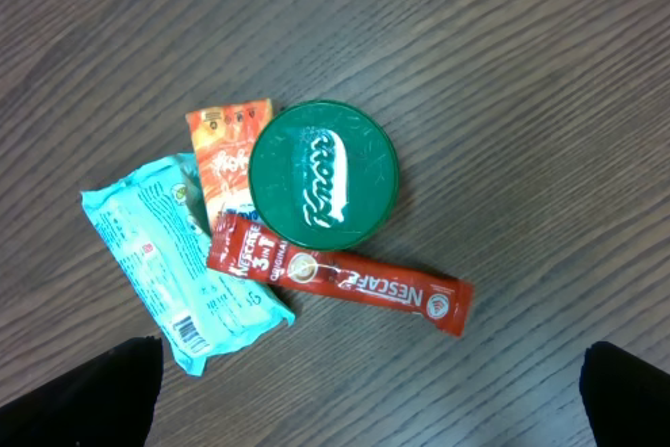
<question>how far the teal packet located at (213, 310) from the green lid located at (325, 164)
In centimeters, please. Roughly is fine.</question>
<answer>Estimated: 13 cm.</answer>
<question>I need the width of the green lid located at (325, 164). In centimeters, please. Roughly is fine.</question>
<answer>7 cm or so.</answer>
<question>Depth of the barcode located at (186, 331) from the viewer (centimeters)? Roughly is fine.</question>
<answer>About 26 cm from the camera.</answer>
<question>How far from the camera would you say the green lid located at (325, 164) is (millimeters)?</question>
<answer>Its depth is about 190 mm.</answer>
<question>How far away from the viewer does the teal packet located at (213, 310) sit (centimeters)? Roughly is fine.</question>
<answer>I'd estimate 26 cm.</answer>
